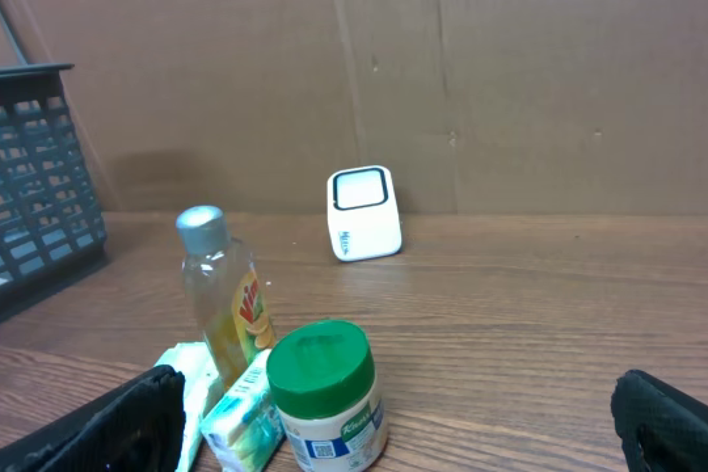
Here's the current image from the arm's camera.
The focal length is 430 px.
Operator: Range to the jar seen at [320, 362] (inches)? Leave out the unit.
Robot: 10
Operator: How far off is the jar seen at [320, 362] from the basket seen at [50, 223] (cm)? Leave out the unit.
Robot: 52
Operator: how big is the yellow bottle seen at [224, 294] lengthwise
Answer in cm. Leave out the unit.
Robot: 13
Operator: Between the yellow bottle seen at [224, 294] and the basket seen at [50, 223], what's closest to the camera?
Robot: yellow bottle
